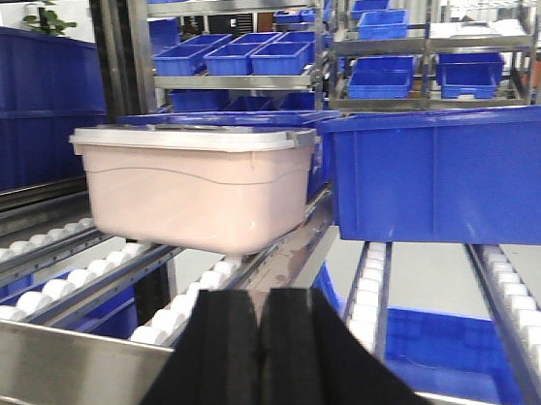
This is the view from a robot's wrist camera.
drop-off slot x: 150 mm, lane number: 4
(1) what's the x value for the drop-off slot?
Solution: 150 mm
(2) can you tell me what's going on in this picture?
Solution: a dark gripper points toward roller racks holding a pale lidded bin and a big blue bin, with more blue bins stacked on shelves behind.
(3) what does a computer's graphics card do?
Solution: it does the work of drawing images and video so they can show up on the screen.
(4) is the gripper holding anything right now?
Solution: no, nothing
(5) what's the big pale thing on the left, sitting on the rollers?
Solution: a pale pinkish bin with a lid
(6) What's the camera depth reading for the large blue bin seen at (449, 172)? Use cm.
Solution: approx. 64.1 centimetres
